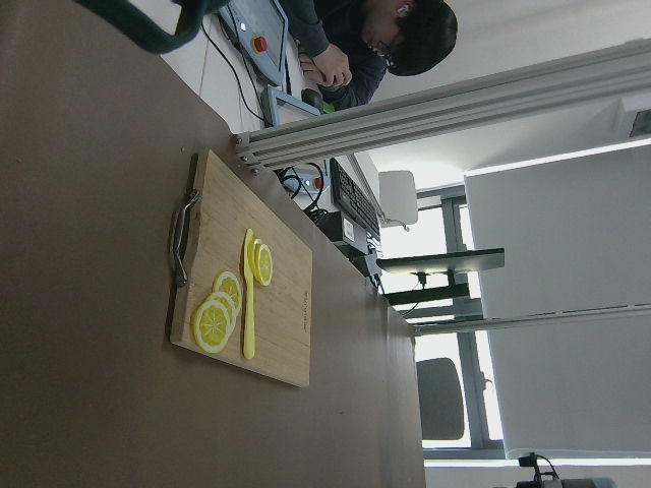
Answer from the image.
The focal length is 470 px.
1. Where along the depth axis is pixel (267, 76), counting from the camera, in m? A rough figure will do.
Approx. 1.01 m
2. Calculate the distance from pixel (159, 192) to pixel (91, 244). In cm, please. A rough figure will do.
Approx. 11 cm
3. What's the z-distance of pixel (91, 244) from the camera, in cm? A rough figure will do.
Approx. 41 cm
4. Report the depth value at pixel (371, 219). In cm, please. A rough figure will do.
Approx. 169 cm
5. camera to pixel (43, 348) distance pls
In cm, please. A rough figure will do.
Approx. 36 cm
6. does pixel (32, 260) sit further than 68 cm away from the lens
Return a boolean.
False
